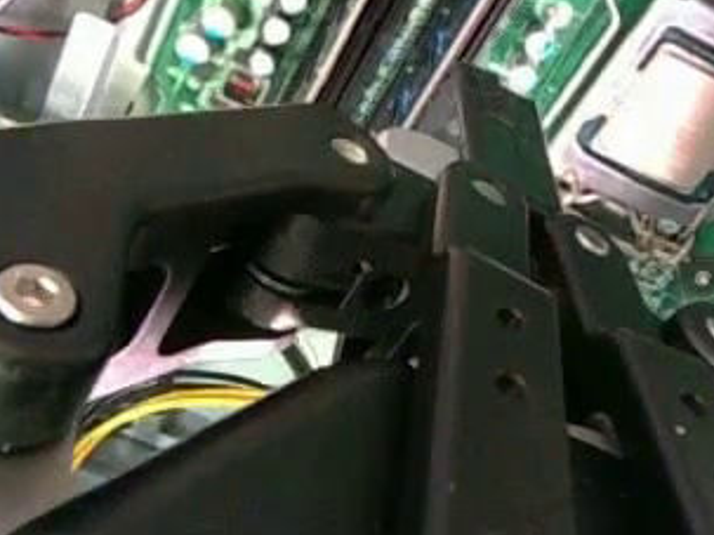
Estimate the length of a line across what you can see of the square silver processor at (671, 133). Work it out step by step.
Actual size ≈ 3.2 cm
Endpoints: (646, 178), (711, 66)
Apparent size = √((711 − 646)² + (178 − 66)²) = 129 px
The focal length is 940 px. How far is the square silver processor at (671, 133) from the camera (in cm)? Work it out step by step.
Distance = focal length × actual size / apparent size = 940 × 3.2 / 129 = 23.3 cm
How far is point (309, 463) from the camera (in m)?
0.076
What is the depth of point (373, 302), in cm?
11.5
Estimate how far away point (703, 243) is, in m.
0.249
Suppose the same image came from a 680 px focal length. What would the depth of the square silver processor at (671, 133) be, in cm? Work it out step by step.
Distance = focal length × actual size / apparent size = 680 × 3.2 / 129 = 16.9 cm
